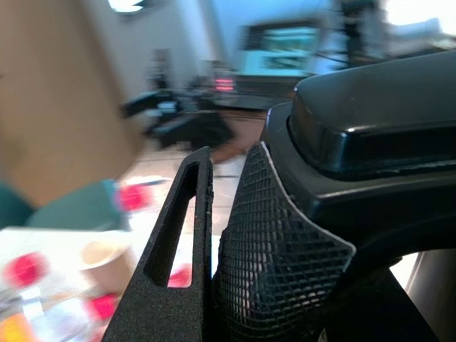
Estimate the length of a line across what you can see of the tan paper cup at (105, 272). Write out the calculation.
Physical size ≈ 7.4 cm
Edge pixels: (104, 291), (109, 241)
Size in the image = √((109 - 104)² + (291 - 241)²) = 50 px
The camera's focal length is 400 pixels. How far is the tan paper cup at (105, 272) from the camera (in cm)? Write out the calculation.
Distance = focal length · physical size / size in the image = 400 · 7.4 / 50 = 59.2 cm
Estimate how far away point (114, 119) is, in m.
3.097
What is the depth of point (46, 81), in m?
2.563
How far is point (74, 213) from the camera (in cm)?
149.1
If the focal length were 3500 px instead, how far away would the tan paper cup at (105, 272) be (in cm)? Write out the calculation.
Distance = focal length · physical size / size in the image = 3500 · 7.4 / 50 = 518.0 cm
